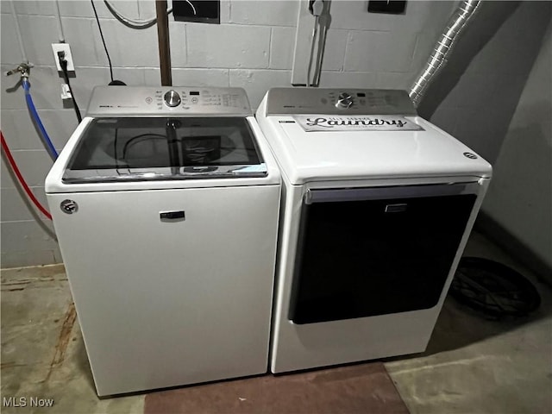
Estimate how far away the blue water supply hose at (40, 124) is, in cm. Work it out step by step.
Edge pixels: (22, 78), (54, 160)
Physical span ~ 37.2 cm
Apparent span = sqrt((54 - 22)**2 + (160 - 78)**2) = 88 px
Focal length ~ 400 px
Depth = focal length * physical span / apparent span = 400 * 37.2 / 88 = 169.1 cm
